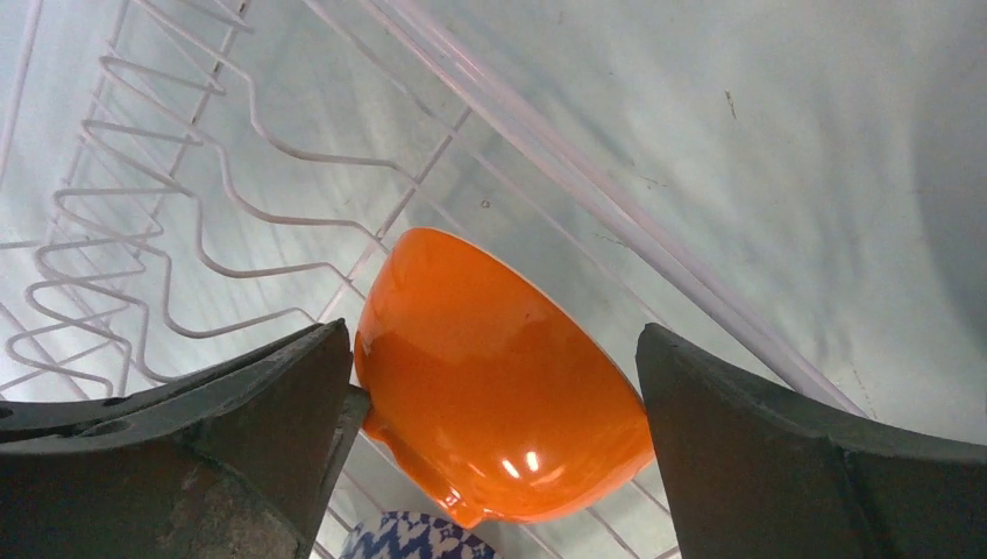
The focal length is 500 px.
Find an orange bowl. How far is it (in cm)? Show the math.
Pixel: (501, 384)
Opposite edges: (405, 472), (564, 311)
Apparent span = sqrt((564 - 405)^2 + (472 - 311)^2) = 226 px
Real span: about 7.0 cm
Depth = focal length * real span / apparent span = 500 * 7.0 / 226 = 15.5 cm
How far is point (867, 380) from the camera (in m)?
0.195
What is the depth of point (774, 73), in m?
0.178
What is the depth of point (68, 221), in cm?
33.1
